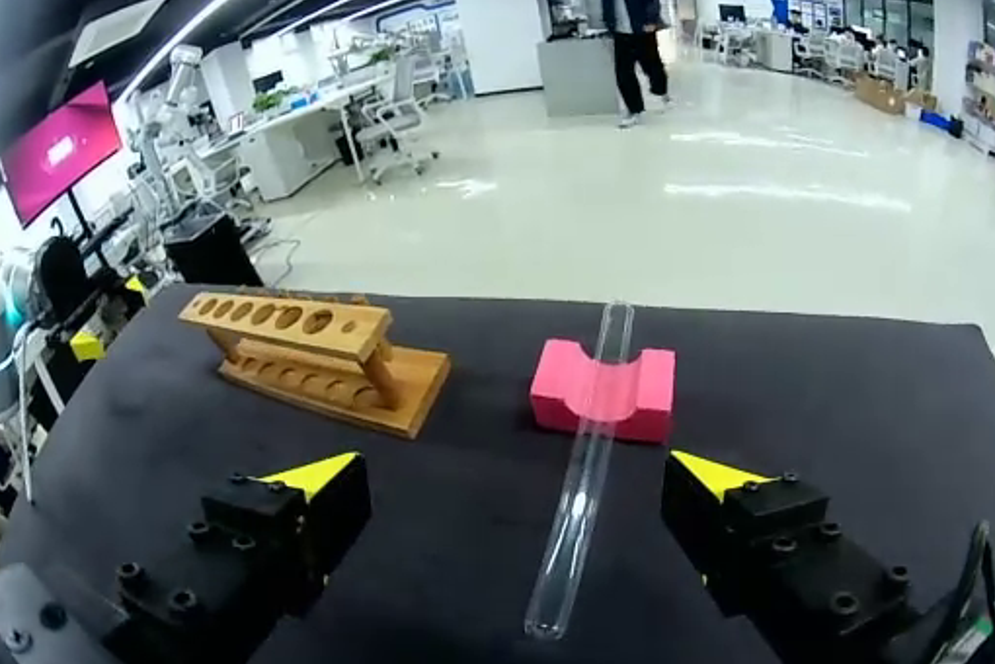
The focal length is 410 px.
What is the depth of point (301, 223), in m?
2.680
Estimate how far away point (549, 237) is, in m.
1.996
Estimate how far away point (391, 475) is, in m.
0.236
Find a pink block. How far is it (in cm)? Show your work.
Location: (633, 391)
Edge pixels: (533, 384), (671, 397)
Size in pixels = √((671 - 533)² + (397 - 384)²) = 139 px
Real size ≈ 7.7 cm
Depth = focal length · real size / size in pixels = 410 · 7.7 / 139 = 22.7 cm
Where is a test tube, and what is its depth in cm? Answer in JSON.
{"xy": [549, 610], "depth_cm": 16.4}
